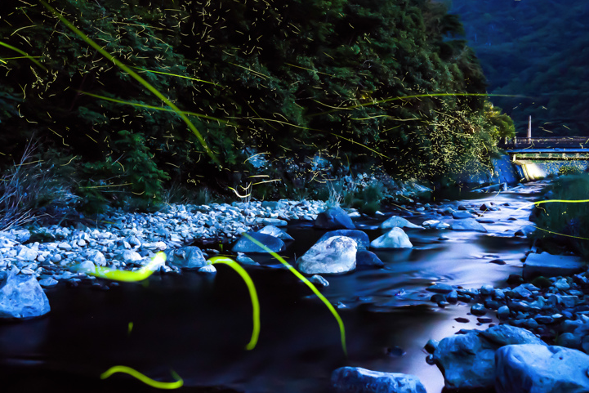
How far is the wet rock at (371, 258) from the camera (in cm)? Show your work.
Edge pixels: (356, 262), (383, 262)
Actual span ≈ 34.6 cm
Apparent span = 383 - 356 = 27 px
Focal length ≈ 520 px
Depth = focal length × actual span / apparent span = 520 × 34.6 / 27 = 666.4 cm
